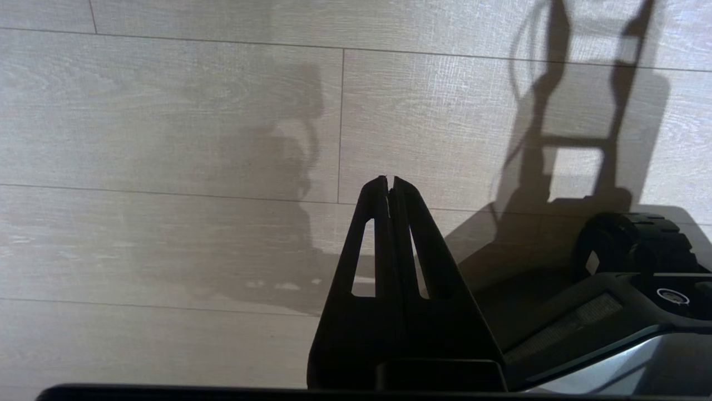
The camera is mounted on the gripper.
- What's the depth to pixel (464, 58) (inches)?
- Looks like 17.0 inches.
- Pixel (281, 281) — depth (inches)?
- That's 22.1 inches.
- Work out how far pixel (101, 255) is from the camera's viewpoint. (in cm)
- Somewhere near 55.2 centimeters.
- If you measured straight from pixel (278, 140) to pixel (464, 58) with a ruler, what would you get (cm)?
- Around 25.2 centimeters.
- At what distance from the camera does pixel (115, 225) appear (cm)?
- Somewhere near 53.0 centimeters.
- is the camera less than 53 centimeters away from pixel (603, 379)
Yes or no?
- Yes.
